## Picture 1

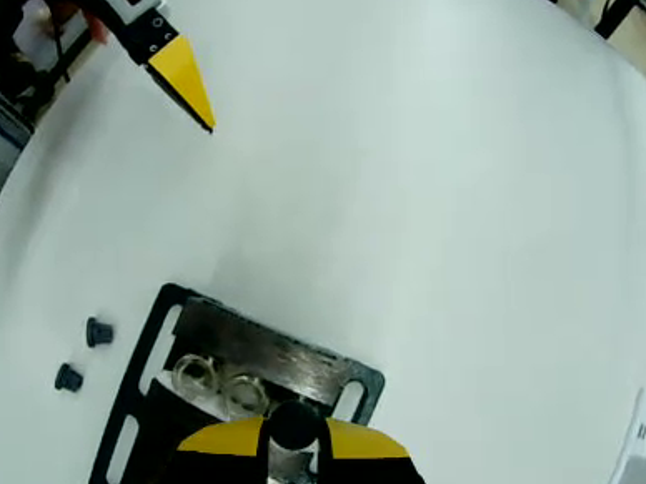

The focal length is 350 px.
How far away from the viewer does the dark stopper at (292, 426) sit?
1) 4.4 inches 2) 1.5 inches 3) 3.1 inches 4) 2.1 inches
1) 4.4 inches
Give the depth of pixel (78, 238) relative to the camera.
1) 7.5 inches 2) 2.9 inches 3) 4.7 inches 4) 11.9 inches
1) 7.5 inches
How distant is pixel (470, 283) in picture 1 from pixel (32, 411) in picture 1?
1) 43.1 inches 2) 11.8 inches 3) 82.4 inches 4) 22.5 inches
2) 11.8 inches
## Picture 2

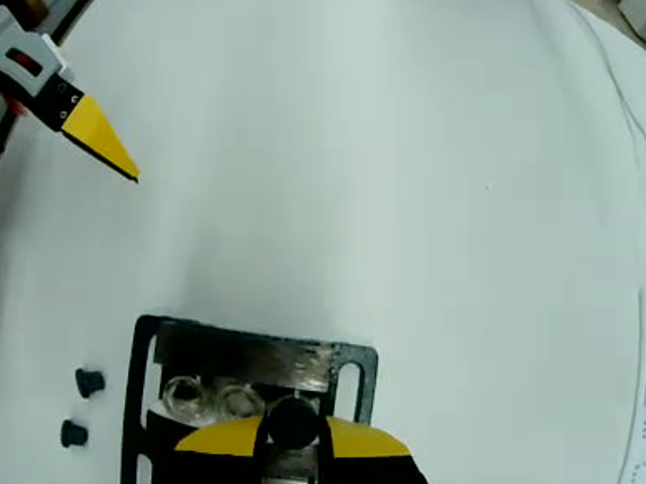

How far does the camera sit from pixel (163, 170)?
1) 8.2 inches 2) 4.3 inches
1) 8.2 inches
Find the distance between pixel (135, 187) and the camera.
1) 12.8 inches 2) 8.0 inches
2) 8.0 inches
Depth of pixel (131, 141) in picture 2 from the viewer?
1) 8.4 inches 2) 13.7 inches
1) 8.4 inches
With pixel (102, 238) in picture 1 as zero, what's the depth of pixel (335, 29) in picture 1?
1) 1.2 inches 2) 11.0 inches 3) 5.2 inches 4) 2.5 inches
4) 2.5 inches
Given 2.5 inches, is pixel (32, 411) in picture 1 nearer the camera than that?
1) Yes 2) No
2) No
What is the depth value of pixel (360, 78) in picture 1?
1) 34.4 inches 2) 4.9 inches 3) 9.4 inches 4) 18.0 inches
3) 9.4 inches
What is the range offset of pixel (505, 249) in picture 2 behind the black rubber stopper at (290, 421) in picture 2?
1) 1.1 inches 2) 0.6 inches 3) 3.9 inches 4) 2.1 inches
3) 3.9 inches
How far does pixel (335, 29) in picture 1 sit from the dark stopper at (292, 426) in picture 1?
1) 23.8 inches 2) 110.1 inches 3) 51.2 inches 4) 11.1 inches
4) 11.1 inches
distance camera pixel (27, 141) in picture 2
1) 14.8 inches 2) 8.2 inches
2) 8.2 inches
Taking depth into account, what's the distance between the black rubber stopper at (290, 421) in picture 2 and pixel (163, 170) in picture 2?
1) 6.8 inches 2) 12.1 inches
1) 6.8 inches
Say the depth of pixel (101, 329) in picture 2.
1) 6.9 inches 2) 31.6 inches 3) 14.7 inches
1) 6.9 inches
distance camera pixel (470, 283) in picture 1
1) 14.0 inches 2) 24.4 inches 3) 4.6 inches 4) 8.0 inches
4) 8.0 inches
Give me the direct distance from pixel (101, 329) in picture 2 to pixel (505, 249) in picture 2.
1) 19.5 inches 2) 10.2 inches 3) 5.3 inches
2) 10.2 inches
